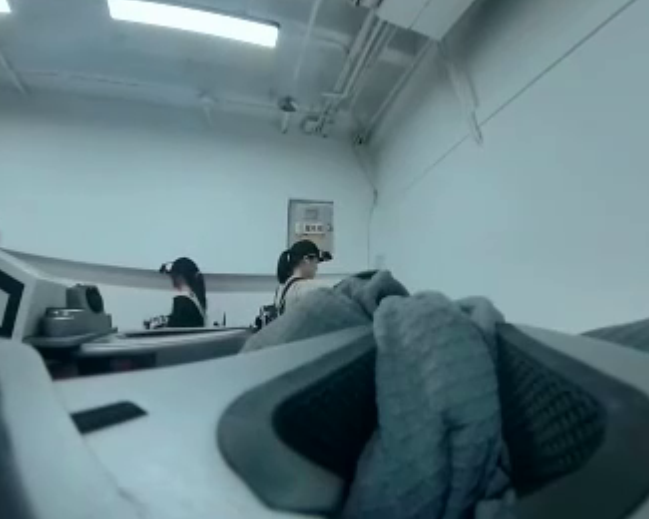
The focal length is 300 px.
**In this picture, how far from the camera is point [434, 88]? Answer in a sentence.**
The depth is 2.11 m.

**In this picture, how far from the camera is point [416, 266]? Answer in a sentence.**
The depth is 2.52 m.

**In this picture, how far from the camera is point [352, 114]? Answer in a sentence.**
The depth is 3.20 m.

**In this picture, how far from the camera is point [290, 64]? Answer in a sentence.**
The depth is 2.70 m.

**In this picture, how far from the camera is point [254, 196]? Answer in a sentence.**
The depth is 3.33 m.

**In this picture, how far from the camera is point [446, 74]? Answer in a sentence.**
The depth is 1.94 m.

